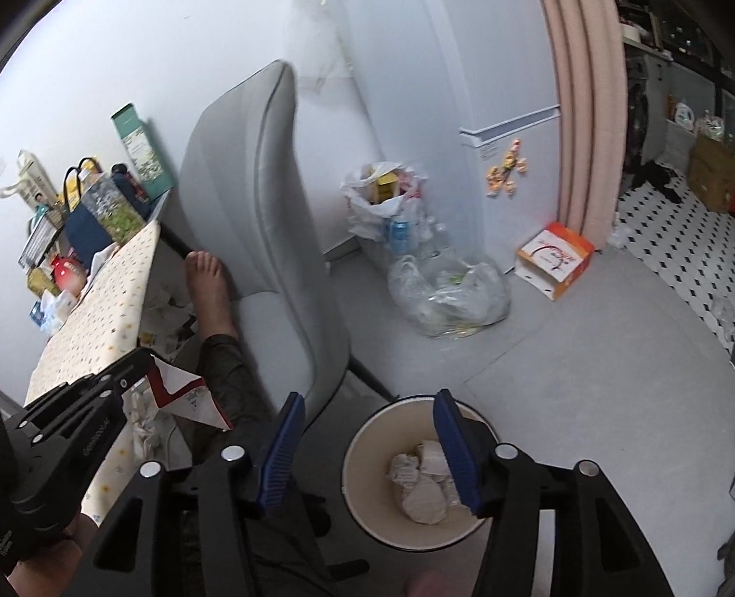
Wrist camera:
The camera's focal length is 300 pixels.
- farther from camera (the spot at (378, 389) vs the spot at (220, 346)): The spot at (378, 389)
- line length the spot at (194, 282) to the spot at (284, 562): 22 inches
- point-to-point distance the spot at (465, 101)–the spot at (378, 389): 30 inches
